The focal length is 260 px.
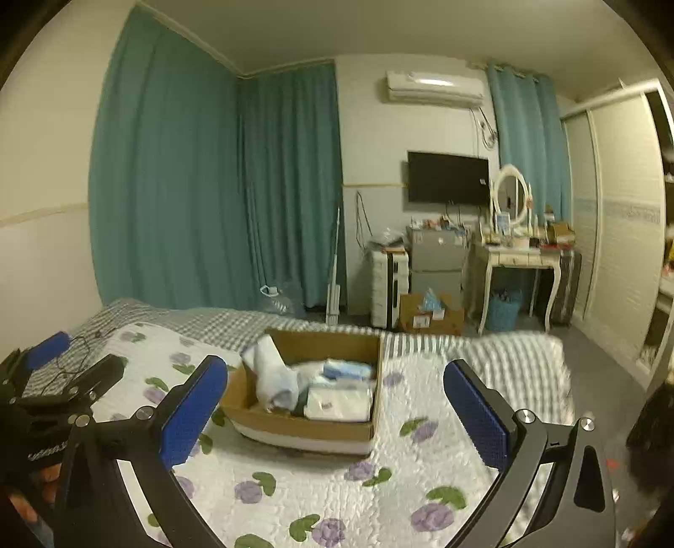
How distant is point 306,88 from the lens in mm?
1863

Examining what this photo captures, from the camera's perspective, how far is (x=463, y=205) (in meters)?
1.91

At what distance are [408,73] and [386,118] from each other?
0.47m

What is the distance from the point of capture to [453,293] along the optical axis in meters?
1.79

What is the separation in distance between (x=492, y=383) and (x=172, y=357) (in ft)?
1.97

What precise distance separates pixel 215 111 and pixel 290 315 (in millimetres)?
1717

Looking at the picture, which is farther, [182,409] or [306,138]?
[306,138]

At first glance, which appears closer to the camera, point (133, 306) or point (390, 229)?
point (133, 306)

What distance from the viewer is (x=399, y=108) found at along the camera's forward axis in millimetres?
1792

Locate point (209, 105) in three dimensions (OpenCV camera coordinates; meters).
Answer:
(-0.974, -1.356, 1.467)

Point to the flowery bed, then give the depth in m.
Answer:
[421,476], 0.241 m

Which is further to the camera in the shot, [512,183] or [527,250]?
[512,183]

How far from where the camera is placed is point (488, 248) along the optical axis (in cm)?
164.1

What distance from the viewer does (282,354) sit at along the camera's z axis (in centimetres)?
47.1

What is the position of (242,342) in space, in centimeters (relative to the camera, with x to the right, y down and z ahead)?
(-22.2, 14.0, 57.2)

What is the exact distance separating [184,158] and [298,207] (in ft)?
3.54

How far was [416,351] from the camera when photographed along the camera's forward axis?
518 millimetres

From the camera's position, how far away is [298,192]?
7.034 feet
